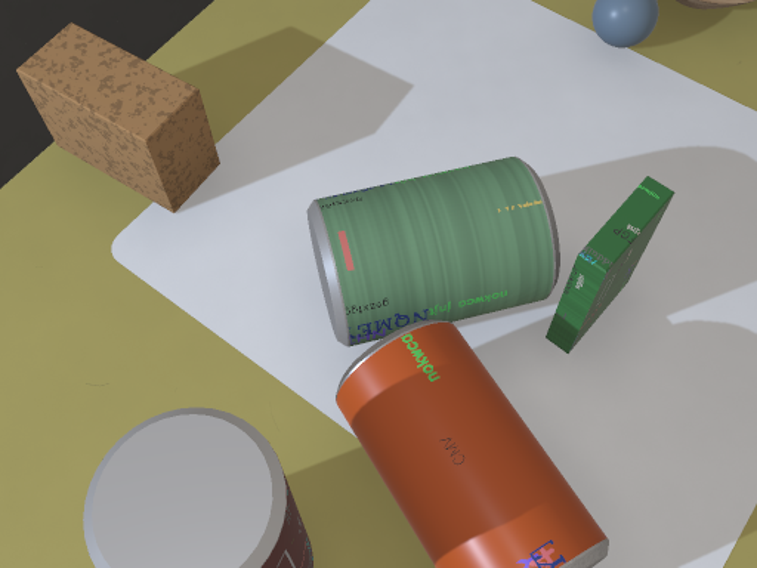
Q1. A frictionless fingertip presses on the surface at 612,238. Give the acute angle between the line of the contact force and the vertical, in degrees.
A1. 0°

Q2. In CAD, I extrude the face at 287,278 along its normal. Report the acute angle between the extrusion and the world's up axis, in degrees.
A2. 0°

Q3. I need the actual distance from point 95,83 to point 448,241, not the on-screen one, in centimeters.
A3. 20.7 centimeters

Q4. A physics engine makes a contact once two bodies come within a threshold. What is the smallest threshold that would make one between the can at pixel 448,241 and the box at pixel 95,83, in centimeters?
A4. 8.3 centimeters

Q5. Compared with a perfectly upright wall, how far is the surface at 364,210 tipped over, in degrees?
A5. 77°

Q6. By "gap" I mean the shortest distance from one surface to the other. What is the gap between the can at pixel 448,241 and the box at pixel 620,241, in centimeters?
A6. 0.7 centimeters

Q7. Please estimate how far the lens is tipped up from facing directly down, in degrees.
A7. 29°

